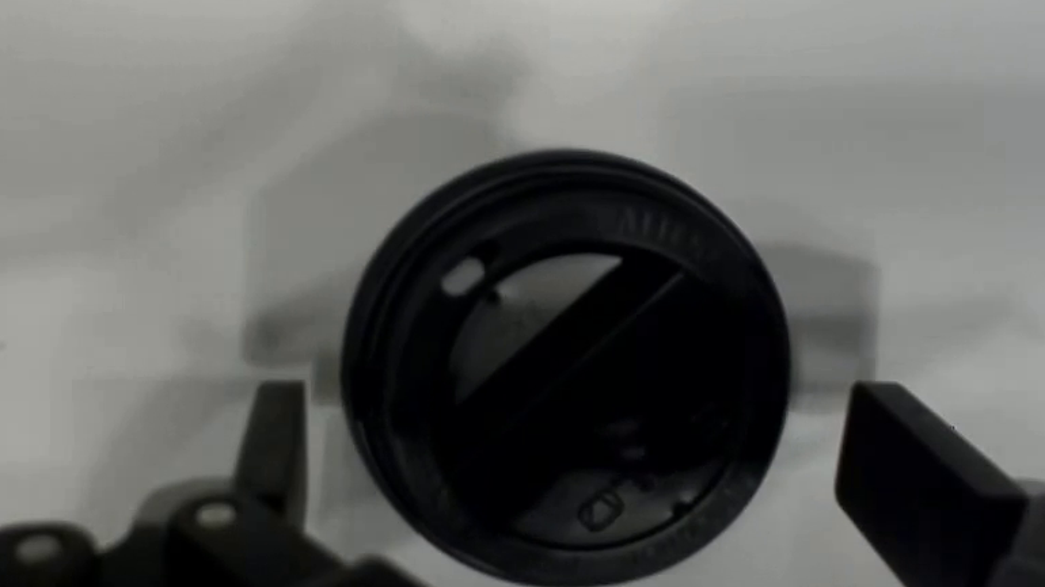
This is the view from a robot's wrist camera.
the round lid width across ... 74 mm
